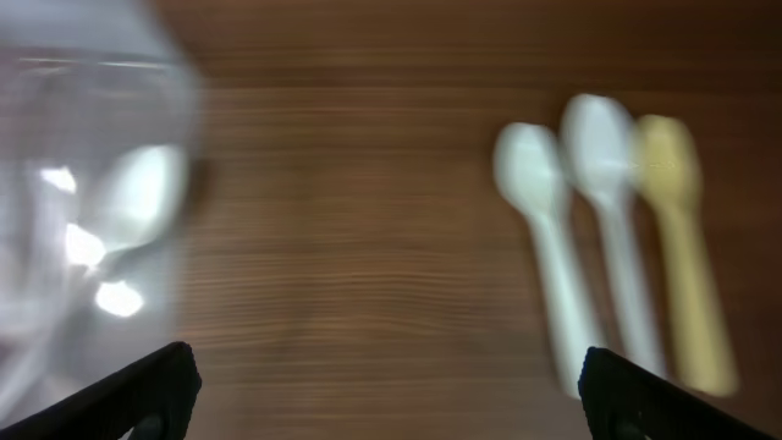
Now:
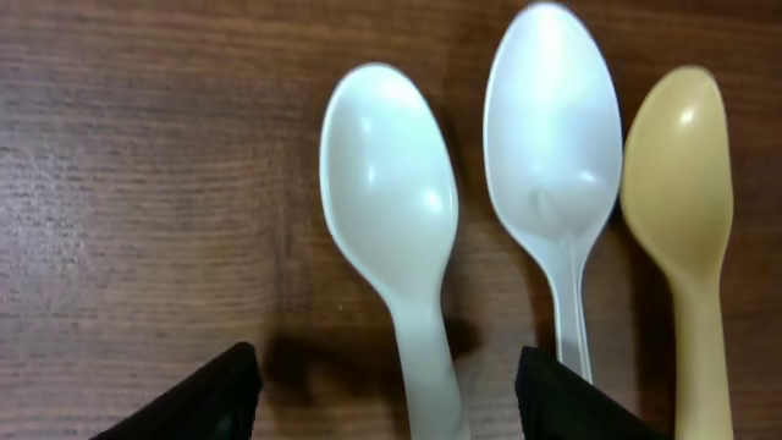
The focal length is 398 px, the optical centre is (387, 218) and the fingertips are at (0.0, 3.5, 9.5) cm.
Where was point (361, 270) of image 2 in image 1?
[513, 203]
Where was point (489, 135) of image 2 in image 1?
[568, 146]
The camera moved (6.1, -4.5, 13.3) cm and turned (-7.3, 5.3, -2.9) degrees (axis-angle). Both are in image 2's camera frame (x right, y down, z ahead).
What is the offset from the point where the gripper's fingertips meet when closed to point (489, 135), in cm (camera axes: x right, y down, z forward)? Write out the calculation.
Same point in image 1: (568, 146)
Lens distortion: small
Corrected for the turn = (568, 146) rotated by (7.3, -5.3, 2.9) degrees = (534, 104)
Disparity in x = 534 - 489 = 45 px
Pixels from centre = 534 - 387 = 147 px
Depth = (focal length * move right - pixels from centre * move ahead) / disparity = (398 * 6.1 - 147 * 13.3) / 45 = (2427.8 - 1955.1) / 45 = 472.7 / 45 = 10.5 cm
Right of the camera = (x - centre x) * depth / focal length = (489 - 387) * 10.5 / 398 = 2.7 cm
Down from the camera = (y - centre y) * depth / focal length = (135 - 218) * 10.5 / 398 = -2.2 cm
From the fingertips = (right, down, depth) - fingertips = (2.7, -2.2, 10.5) - (0.0, 3.5, 9.5) = (2.7, -5.7, 1.0) cm
If I closed now, would that point be between the fingertips? no
